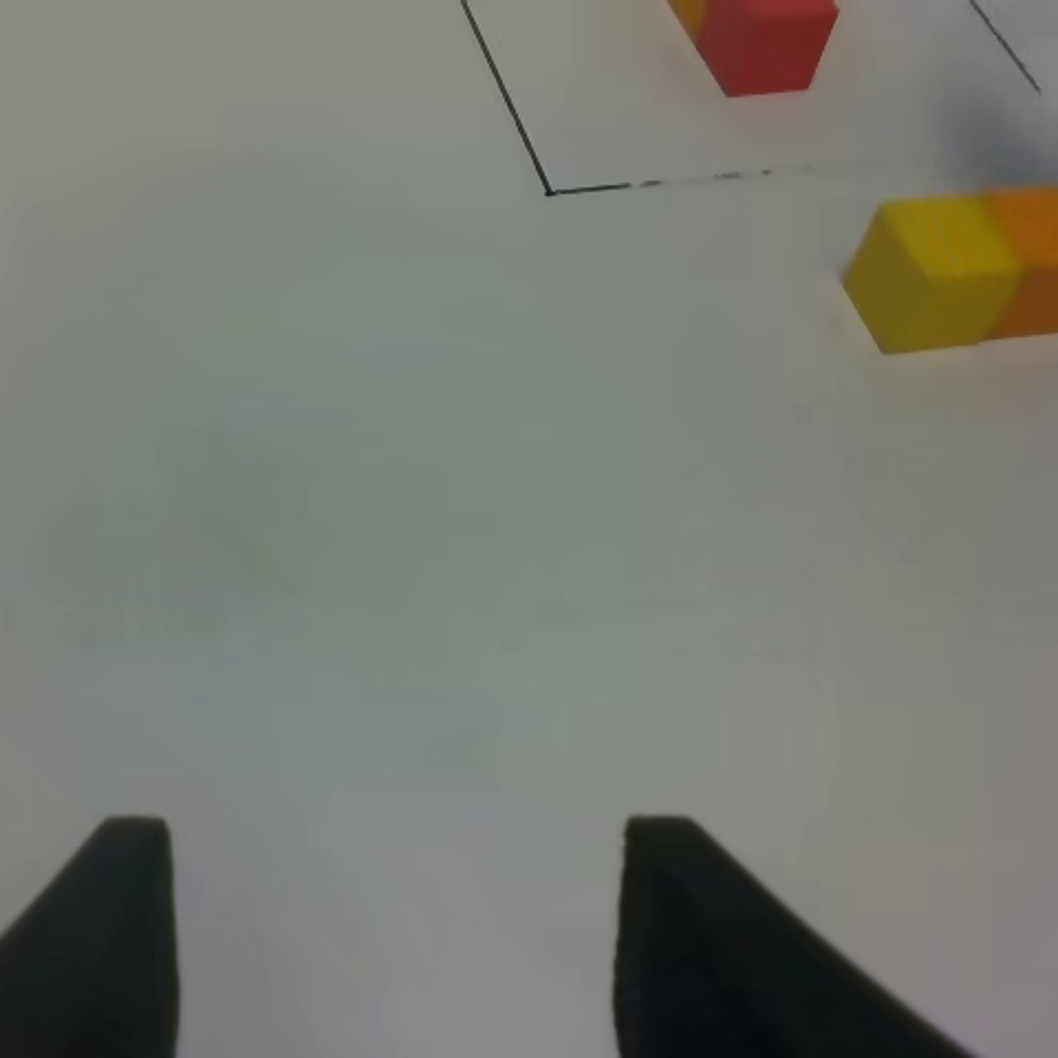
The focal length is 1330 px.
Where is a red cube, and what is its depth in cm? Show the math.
Pixel: (761, 45)
Opposite edges: (699, 48), (823, 48)
Span in the image = 823 − 699 = 124 px
Physical span ≈ 5.4 cm
Distance from the camera = focal length × physical span / span in the image = 1330 × 5.4 / 124 = 57.9 cm
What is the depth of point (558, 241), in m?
0.523
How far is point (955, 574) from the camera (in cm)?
43.5
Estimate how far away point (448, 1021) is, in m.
0.333
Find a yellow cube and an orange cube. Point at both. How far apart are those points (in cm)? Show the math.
Yellow cube: pixel (937, 274), depth ≈ 47.4 cm
Orange cube: pixel (1030, 214), depth ≈ 49.2 cm
Offset in the image plane ≈ 4.8 cm
Depth offset = 49.2 − 47.4 = 1.8 cm
Distance = √(offset in the image plane² + depth offset²) = √(4.8² + 1.8²) = 5.1 cm
